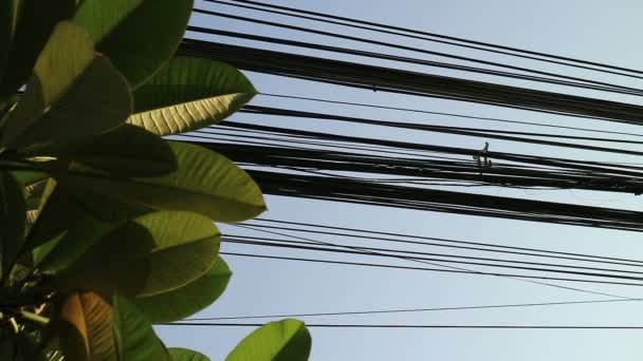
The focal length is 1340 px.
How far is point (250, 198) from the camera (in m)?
1.442
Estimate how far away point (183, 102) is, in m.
1.532
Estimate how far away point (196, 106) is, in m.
1.538
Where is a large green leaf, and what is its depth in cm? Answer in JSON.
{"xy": [183, 187], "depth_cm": 143.4}
